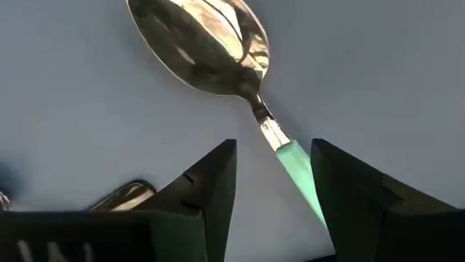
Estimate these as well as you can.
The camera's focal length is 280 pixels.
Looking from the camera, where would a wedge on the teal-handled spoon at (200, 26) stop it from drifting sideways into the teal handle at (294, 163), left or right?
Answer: right
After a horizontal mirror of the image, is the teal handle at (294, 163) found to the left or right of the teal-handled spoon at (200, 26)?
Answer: left
